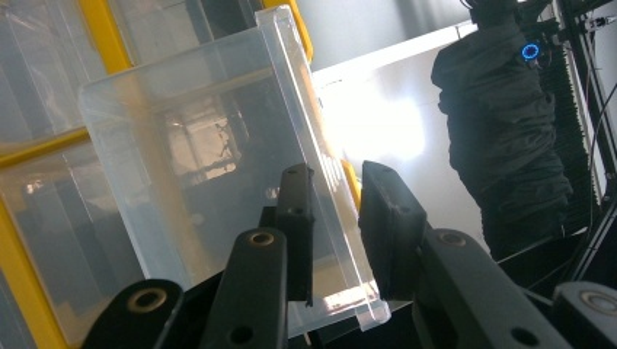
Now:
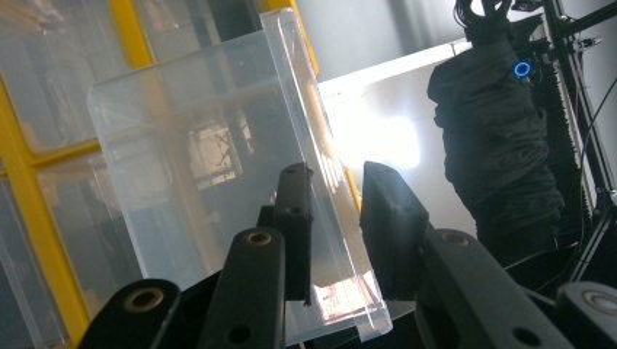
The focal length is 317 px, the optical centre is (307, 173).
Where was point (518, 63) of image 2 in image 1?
[526, 45]
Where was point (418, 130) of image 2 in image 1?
[421, 116]
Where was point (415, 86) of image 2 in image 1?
[418, 71]
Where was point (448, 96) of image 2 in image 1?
[453, 81]
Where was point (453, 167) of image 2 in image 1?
[457, 155]
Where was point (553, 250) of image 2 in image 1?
[560, 237]
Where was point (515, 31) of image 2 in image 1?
[523, 11]
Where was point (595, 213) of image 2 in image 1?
[605, 199]
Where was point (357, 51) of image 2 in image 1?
[358, 36]
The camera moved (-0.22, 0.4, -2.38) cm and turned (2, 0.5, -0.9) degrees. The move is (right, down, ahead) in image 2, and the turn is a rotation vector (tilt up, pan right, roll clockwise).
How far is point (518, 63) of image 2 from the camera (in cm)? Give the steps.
Match in image 1: (526, 45)
Lens distortion: small
With the camera's turn undone = (526, 45) rotated by (-2, -0.5, 0.9) degrees = (521, 62)
Disparity in x = 521 - 518 = 3 px, too small to triangulate
Depth ~ 140.3 cm
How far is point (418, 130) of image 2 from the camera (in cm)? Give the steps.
Match in image 1: (421, 116)
Lens distortion: small
With the camera's turn undone = (421, 116) rotated by (-2, -0.5, 0.9) degrees = (418, 129)
Disparity in y = 129 - 130 = -1 px, too small to triangulate
Depth ~ 218.9 cm
